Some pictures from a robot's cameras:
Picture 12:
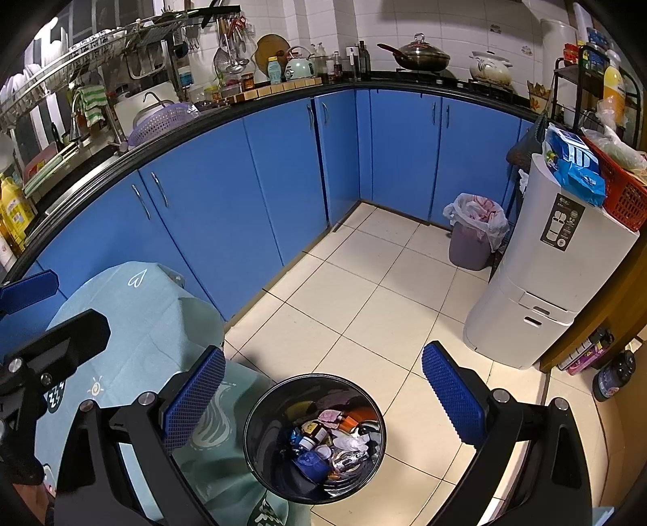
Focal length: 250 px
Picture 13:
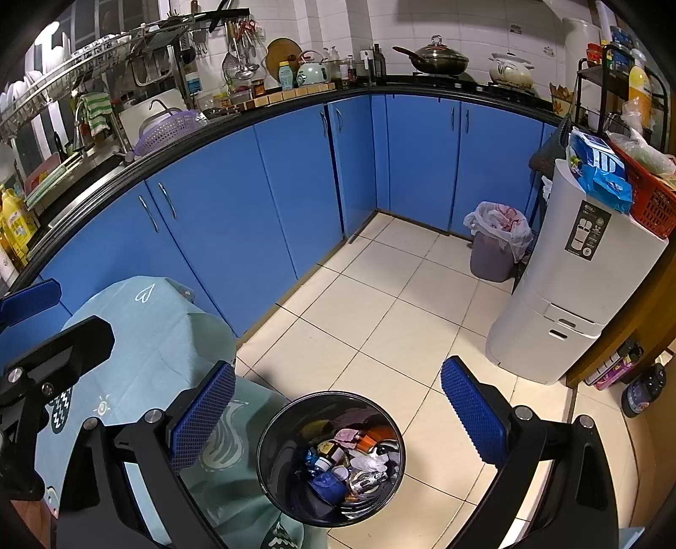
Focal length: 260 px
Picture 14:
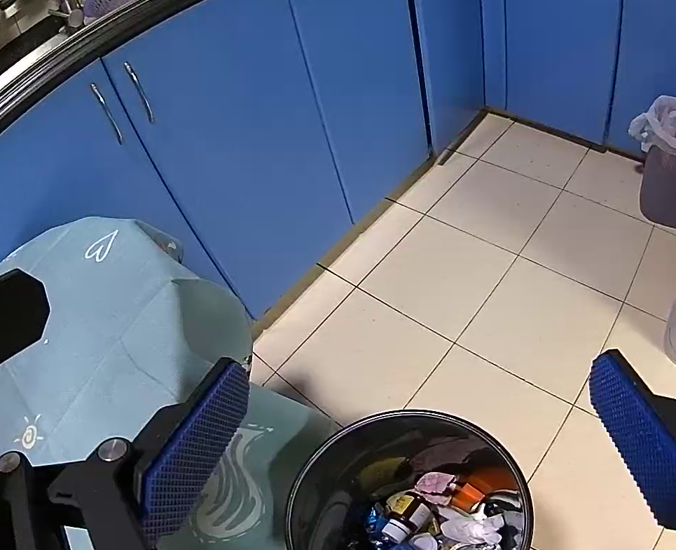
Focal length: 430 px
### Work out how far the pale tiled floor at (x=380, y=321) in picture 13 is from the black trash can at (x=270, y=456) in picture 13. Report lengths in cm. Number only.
73.9

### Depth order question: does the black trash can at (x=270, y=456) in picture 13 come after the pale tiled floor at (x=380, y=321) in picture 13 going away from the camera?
No.

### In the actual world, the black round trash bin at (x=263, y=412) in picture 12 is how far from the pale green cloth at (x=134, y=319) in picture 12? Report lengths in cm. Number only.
27.5

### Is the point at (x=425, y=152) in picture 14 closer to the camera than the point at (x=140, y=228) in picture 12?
No.

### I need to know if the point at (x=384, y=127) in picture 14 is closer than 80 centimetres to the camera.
No.

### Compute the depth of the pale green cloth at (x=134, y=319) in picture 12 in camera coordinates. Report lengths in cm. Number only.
31.9

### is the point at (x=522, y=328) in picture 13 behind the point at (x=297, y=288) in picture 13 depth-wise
No.

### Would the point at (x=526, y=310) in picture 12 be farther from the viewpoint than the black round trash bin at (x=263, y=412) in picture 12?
Yes.

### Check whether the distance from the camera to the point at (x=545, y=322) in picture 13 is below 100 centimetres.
Yes.

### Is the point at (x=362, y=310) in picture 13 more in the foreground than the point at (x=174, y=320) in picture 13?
No.

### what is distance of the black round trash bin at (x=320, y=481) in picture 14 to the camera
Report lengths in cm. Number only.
41.9

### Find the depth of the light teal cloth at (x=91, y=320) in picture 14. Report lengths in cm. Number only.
37.8

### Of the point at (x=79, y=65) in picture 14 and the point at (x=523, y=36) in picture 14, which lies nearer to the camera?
point at (x=79, y=65) in picture 14

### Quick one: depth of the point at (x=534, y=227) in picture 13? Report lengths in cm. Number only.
95.5

